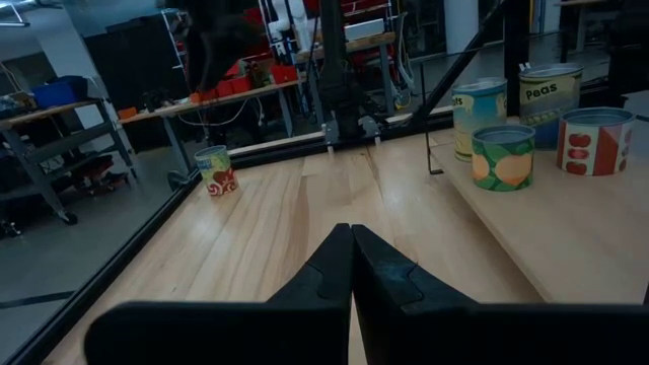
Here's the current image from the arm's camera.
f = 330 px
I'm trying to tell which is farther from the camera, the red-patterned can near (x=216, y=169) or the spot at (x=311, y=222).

The red-patterned can near (x=216, y=169)

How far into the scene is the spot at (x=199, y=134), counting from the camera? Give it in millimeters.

About 3429 mm

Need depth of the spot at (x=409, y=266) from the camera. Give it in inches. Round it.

About 3 in

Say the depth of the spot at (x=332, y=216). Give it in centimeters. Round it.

About 48 cm

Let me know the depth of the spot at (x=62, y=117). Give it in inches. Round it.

About 129 in

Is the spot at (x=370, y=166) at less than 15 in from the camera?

No

